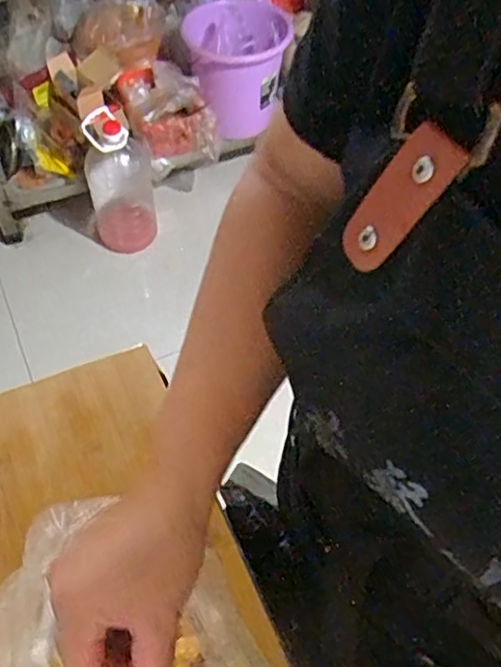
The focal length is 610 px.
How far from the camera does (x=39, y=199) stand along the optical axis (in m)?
1.488

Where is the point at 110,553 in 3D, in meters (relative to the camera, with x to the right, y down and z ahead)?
(-0.072, 0.113, 0.305)

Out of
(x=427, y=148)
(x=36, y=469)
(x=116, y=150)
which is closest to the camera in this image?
(x=427, y=148)

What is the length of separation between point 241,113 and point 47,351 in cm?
78.2

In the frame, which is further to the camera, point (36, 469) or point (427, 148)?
point (36, 469)

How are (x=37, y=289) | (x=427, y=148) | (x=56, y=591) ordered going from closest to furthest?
(x=427, y=148), (x=56, y=591), (x=37, y=289)

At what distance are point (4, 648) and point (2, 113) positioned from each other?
1.379 m

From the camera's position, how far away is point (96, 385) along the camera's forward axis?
1.845 feet

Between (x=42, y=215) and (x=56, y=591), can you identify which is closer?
(x=56, y=591)

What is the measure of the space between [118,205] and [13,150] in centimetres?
27.9

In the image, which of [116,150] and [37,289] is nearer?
[116,150]

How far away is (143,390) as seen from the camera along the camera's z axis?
0.565 meters

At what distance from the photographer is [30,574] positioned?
1.187ft

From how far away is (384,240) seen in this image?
0.233 metres

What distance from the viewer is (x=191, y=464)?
1.074 feet

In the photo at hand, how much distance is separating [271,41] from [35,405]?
125.4 cm

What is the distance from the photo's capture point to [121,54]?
1.527 m

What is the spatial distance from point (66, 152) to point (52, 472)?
117.6 cm

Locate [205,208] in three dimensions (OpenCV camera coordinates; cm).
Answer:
(-12.7, -34.8, 168.9)

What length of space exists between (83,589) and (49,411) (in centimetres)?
27.1

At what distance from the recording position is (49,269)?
1.547 m

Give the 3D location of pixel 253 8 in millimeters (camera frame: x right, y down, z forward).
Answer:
(6, -803, 1516)

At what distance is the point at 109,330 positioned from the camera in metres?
1.591
